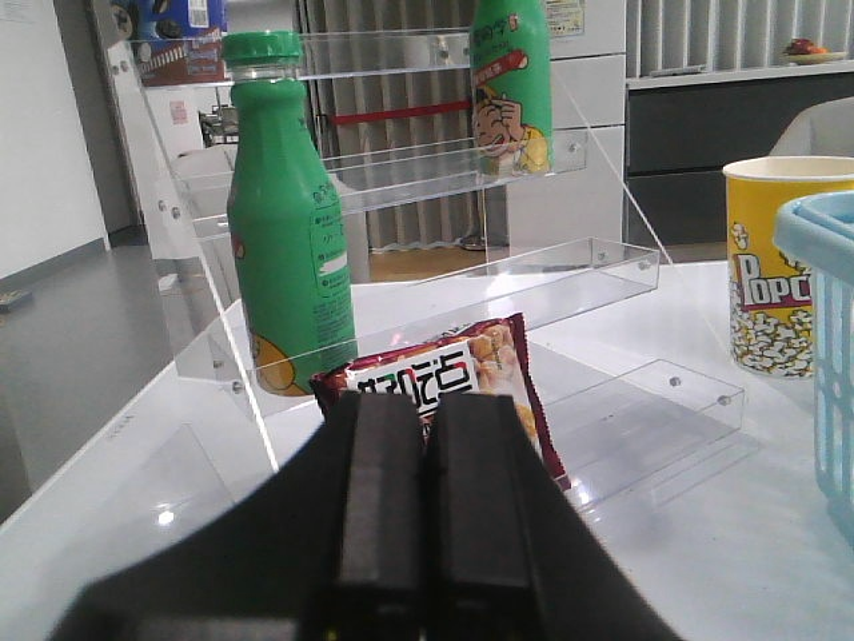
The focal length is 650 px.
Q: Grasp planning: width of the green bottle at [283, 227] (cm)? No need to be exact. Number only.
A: 6
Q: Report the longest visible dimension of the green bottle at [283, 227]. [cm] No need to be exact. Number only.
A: 20
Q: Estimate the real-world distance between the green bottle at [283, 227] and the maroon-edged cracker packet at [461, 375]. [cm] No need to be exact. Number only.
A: 13
